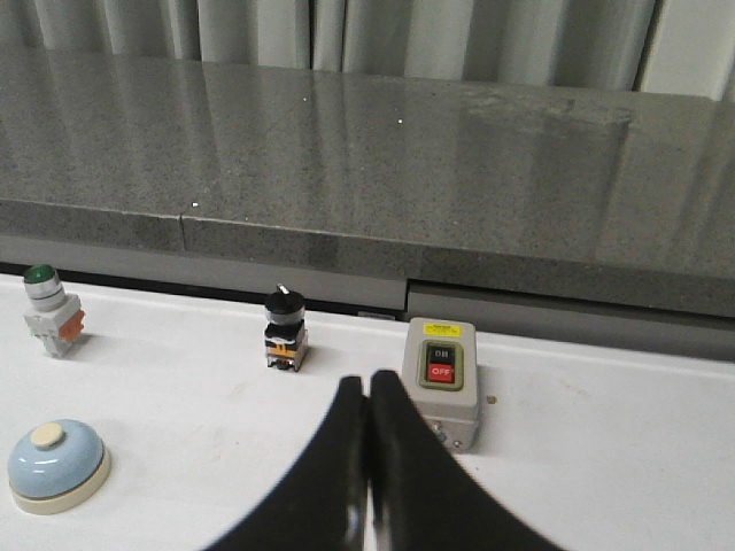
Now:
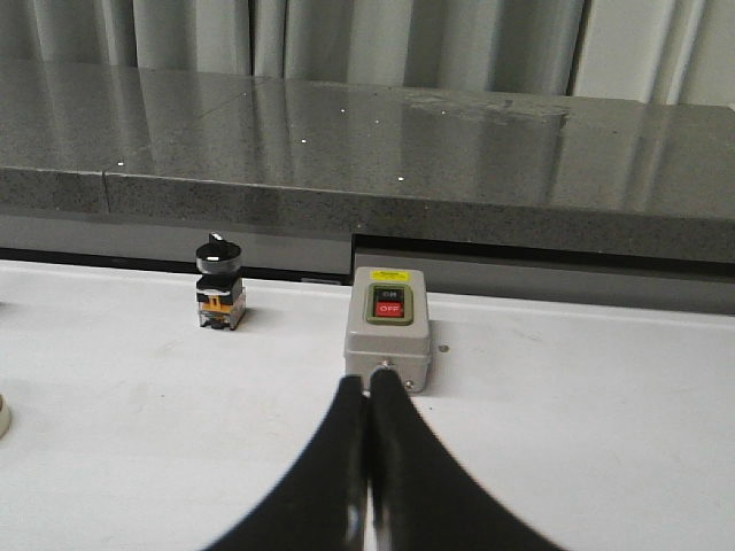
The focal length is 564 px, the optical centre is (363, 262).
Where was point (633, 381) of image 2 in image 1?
[673, 444]
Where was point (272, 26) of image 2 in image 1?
[332, 21]
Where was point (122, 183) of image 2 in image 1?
[197, 226]
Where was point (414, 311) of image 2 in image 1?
[463, 374]
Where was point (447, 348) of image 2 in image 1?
[494, 399]
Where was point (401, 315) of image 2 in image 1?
[452, 379]
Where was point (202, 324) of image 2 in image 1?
[269, 364]
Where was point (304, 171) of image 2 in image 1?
[363, 212]
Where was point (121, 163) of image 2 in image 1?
[195, 204]
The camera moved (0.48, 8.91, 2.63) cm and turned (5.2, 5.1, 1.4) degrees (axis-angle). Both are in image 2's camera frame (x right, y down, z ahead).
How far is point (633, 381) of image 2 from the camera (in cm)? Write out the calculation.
In image 1: (673, 444)
Lens distortion: small
With the camera's turn undone = (673, 444) rotated by (-5.2, -5.1, -1.4) degrees = (624, 486)
Disparity in y = 486 − 381 = 105 px
Pixels from centre = 486 − 262 = 224 px
Depth = (focal length × move down − pixels from centre × move ahead) / disparity = (564 × 8.91 − 224 × 2.63) / 105 = (5025.24 − 589.12) / 105 = 4436.12 / 105 = 42.2 cm
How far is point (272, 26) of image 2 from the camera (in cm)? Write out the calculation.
In image 1: (332, 21)
Lens distortion: small
With the camera's turn undone = (332, 21) rotated by (-5.2, -5.1, -1.4) degrees = (278, 79)
Disparity in y = 79 − 26 = 53 px
Pixels from centre = 79 − 262 = -183 px
Depth = (focal length × move down − pixels from centre × move ahead) / disparity = (564 × 8.91 − (-183) × 2.63) / 53 = (5025.24 − (-481.29)) / 53 = 5506.53 / 53 = 103.9 cm
